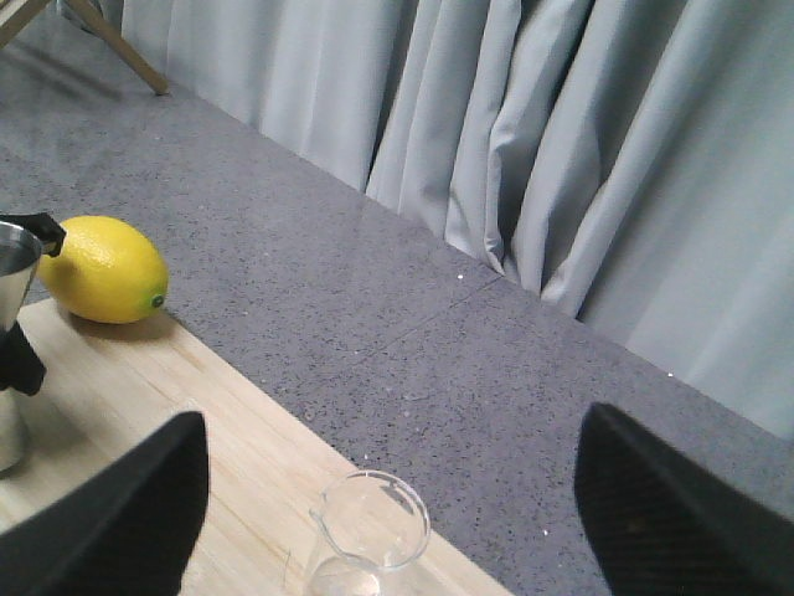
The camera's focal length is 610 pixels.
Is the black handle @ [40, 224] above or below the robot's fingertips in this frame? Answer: Above.
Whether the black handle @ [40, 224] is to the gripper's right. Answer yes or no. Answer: No.
